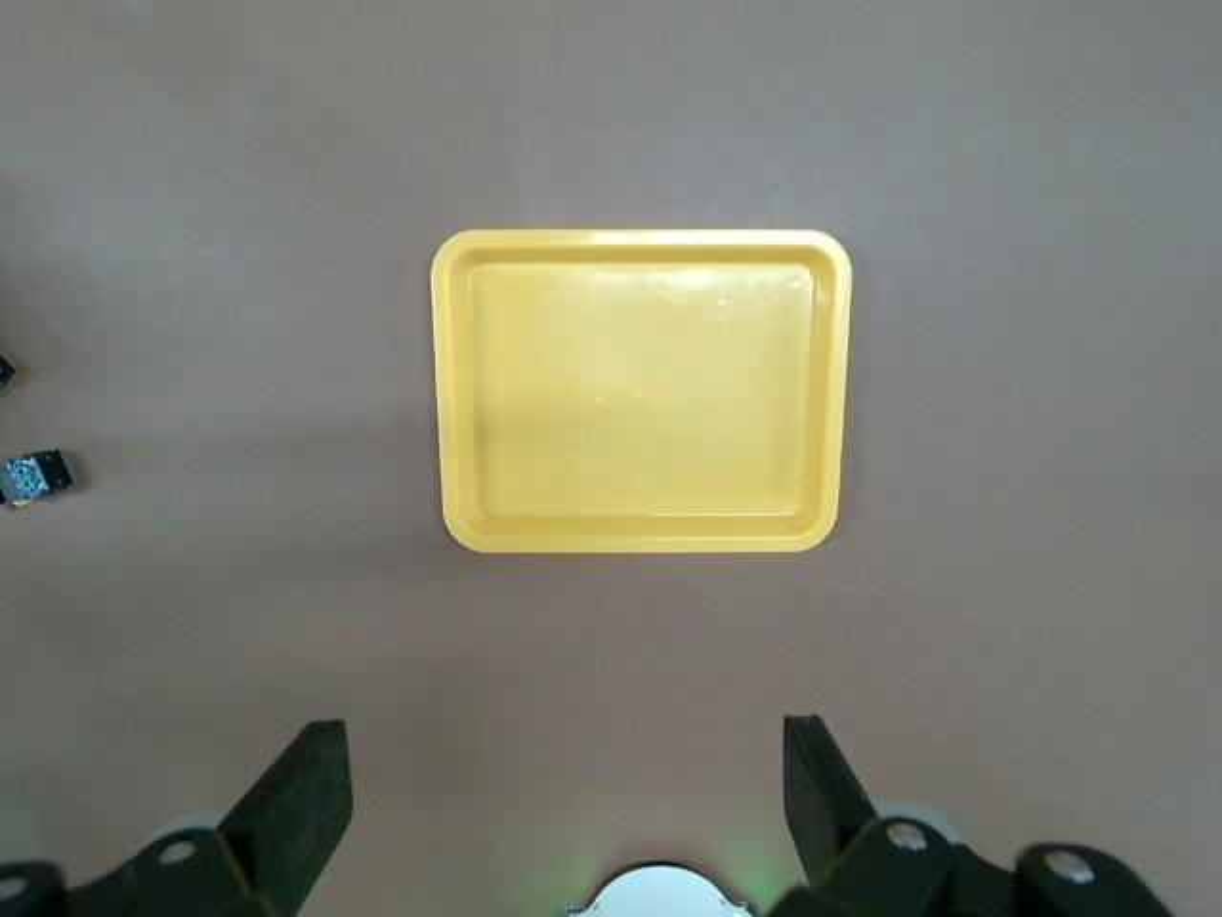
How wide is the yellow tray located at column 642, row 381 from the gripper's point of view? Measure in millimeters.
The width of the yellow tray located at column 642, row 381 is 333 mm.
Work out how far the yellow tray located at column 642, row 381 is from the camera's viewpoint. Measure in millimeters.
Looking through the camera, the yellow tray located at column 642, row 381 is about 630 mm away.
